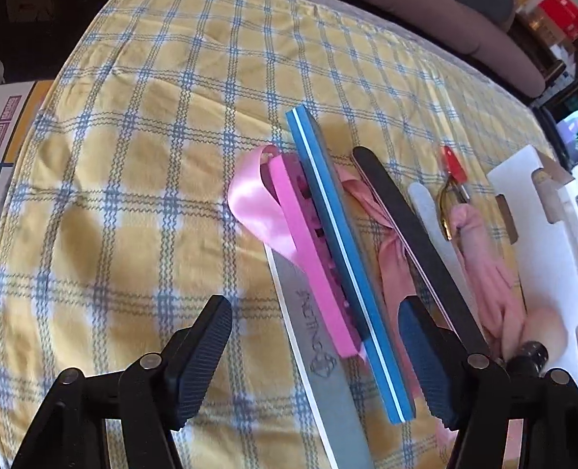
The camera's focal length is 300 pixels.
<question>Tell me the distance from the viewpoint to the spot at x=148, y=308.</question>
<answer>About 4.6 inches.</answer>
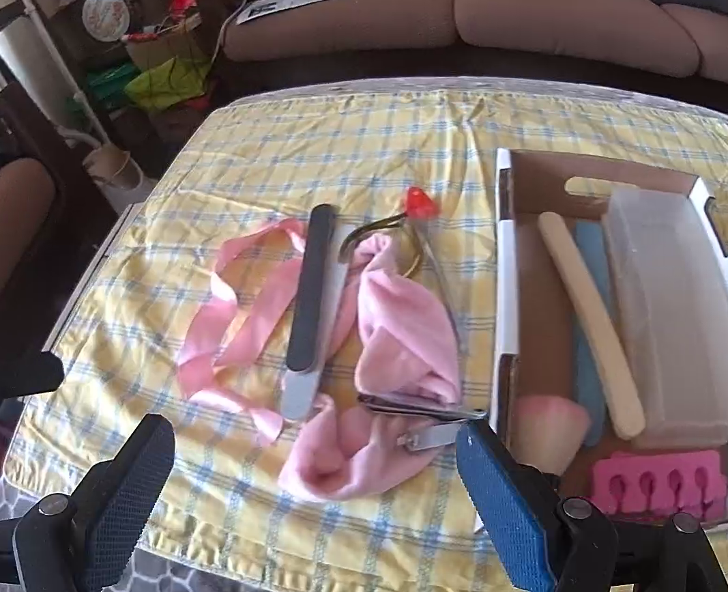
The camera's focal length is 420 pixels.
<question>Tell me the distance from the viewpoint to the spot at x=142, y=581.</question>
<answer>About 7.7 inches.</answer>
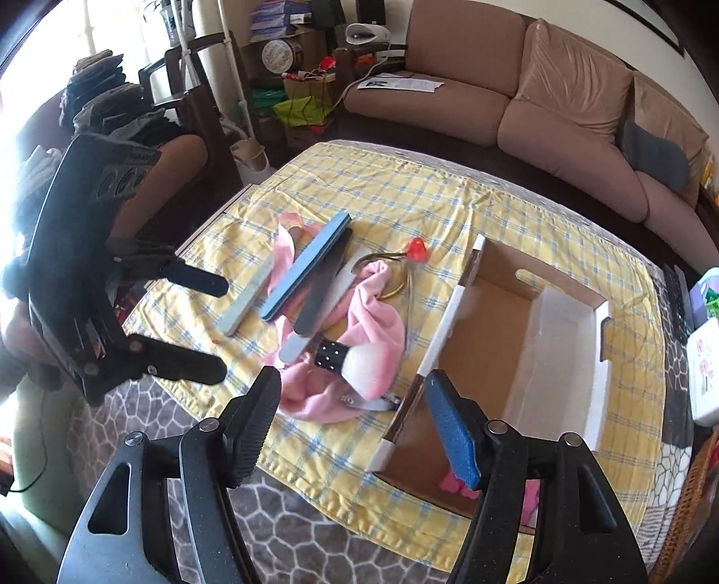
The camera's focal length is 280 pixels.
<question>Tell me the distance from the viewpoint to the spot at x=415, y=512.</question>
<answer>About 7.1 inches.</answer>
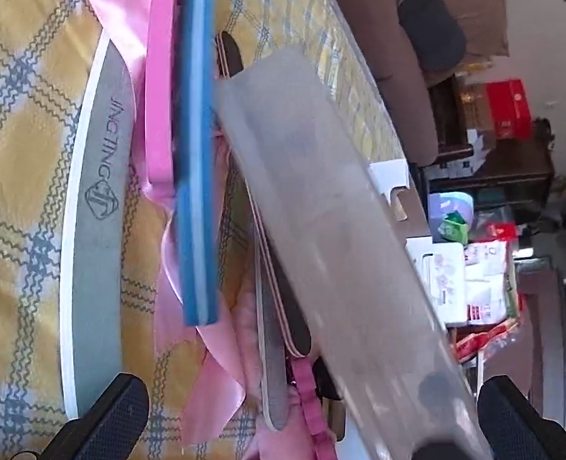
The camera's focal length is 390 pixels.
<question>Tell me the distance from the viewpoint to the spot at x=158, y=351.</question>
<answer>About 5.4 inches.</answer>
